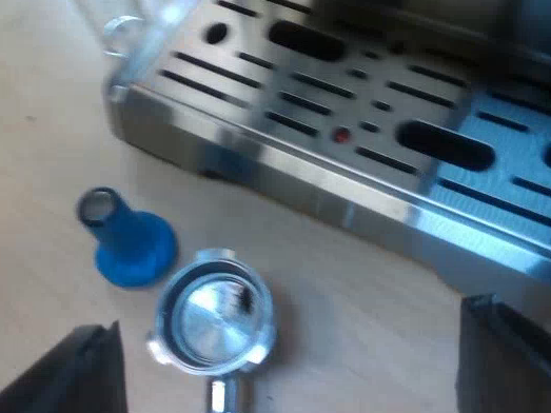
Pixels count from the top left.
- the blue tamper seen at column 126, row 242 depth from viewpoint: 37.4 cm
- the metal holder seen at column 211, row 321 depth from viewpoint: 33.7 cm
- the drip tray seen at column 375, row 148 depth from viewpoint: 35.7 cm
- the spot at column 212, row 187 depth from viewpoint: 42.9 cm
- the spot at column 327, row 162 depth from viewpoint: 35.9 cm
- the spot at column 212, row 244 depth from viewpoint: 40.9 cm
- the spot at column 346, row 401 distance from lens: 35.2 cm
